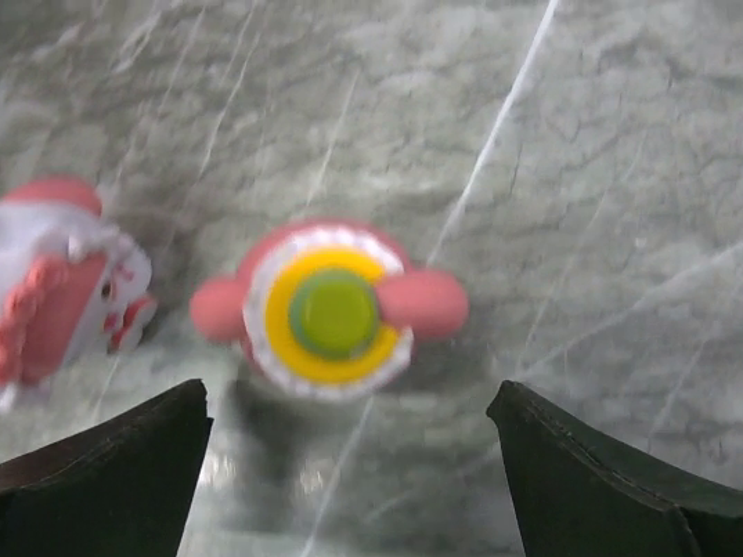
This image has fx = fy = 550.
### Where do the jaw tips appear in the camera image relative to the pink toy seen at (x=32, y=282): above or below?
Below.

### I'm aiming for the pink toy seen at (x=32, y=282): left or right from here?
Left.

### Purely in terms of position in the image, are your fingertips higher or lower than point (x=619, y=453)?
Higher.

